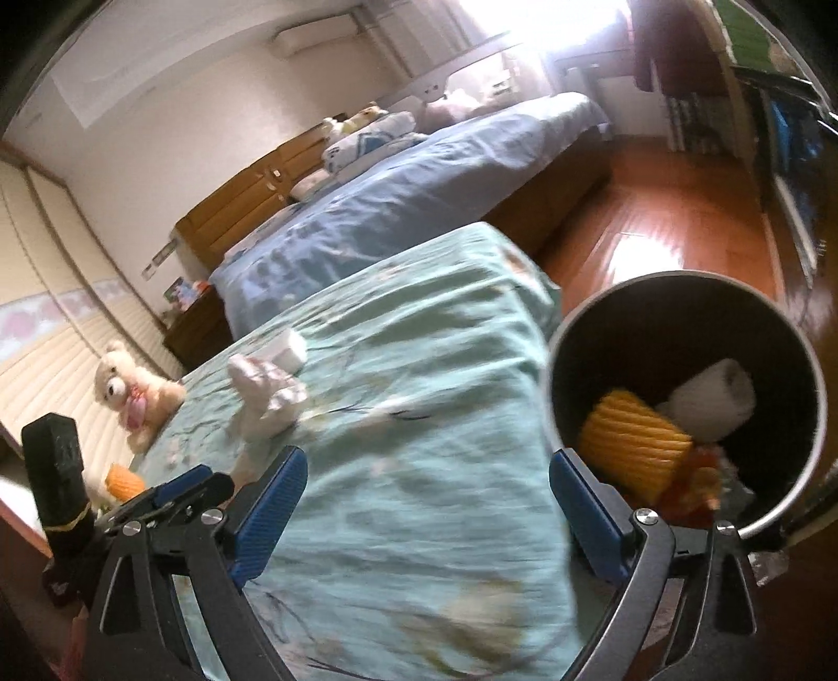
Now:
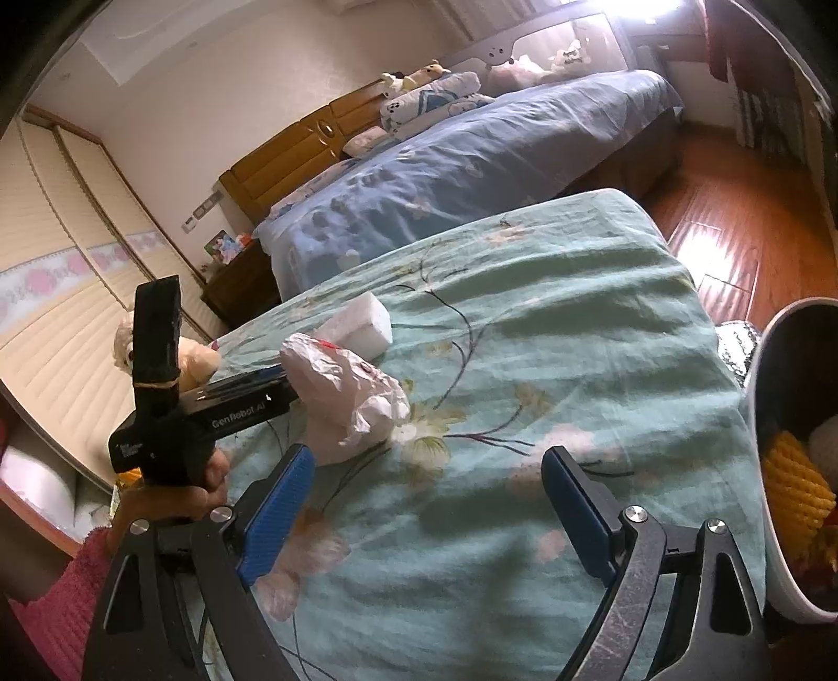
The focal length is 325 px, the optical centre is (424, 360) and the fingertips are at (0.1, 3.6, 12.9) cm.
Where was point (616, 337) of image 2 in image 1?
[437, 335]
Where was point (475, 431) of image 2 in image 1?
[344, 406]
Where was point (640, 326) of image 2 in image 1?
[456, 325]
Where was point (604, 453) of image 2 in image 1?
[408, 406]
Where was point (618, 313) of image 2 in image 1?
[442, 319]
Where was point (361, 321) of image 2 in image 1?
[283, 347]
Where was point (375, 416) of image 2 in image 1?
[282, 400]
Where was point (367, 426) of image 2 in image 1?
[277, 406]
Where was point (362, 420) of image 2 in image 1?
[274, 403]
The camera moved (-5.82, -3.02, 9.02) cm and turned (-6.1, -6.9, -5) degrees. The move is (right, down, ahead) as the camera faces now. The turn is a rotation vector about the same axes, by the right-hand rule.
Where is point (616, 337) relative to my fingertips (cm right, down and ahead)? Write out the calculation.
Same point in image 1: (437, 335)
Lens distortion: too large to triangulate
Estimated depth ≈ 14.8 cm
Right of the camera ≈ 10.0 cm
Down from the camera ≈ -1.2 cm
From the fingertips = (right, down, depth) - fingertips = (10.0, -1.2, 14.8) - (0.1, 3.6, 12.9) = (9.9, -4.8, 1.9) cm
Between the fingers? no
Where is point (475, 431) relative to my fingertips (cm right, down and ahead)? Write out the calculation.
Same point in image 1: (344, 406)
Lens distortion: small
Without the rotation = (344, 406) rotated by (6.1, 6.9, 5) degrees = (383, 365)
Parallax in x = 383 - 475 = -92 px
Pixels from centre = 383 - 424 = -41 px
Depth = (focal length · move right - pixels from centre · move ahead) / parallax = (325 · (-5.82) - (-41) · 9.02) / (-92) = (-1891.5 - (-369.82)) / (-92) = -1521.68 / (-92) = 16.5 cm
Right of the camera = (x - centre x) · depth / focal length = (475 - 424) · 16.5 / 325 = 2.6 cm
Down from the camera = (y - centre y) · depth / focal length = (431 - 360) · 16.5 / 325 = 3.6 cm
From the fingertips = (right, down, depth) - fingertips = (2.6, 3.6, 16.5) - (0.1, 3.6, 12.9) = (2.5, 0.0, 3.6) cm
Between the fingers? no
